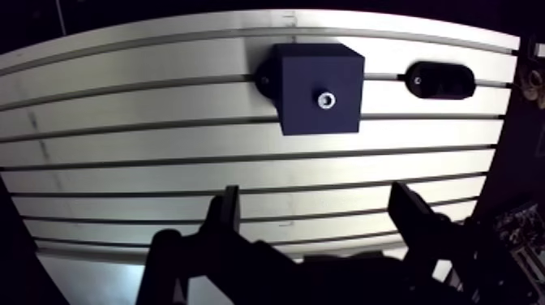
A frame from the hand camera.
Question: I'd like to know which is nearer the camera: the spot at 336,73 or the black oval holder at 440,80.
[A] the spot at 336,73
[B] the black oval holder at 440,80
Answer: A

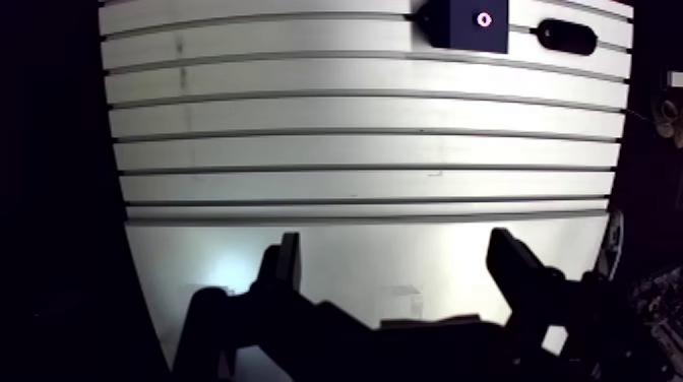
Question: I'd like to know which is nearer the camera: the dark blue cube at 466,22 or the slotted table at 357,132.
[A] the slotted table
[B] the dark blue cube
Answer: B

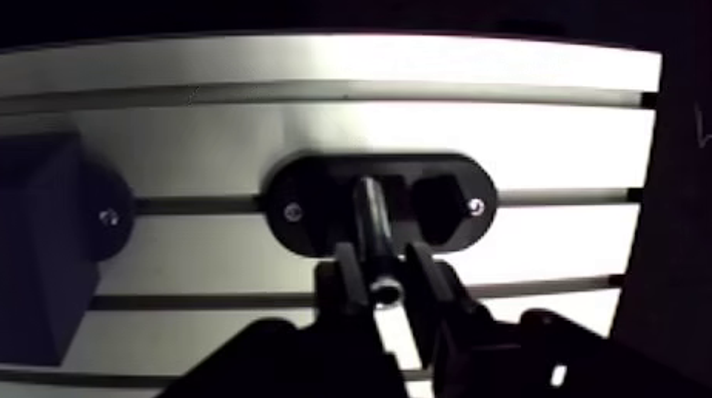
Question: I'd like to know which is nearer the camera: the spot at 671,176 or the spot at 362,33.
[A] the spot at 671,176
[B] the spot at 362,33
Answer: B

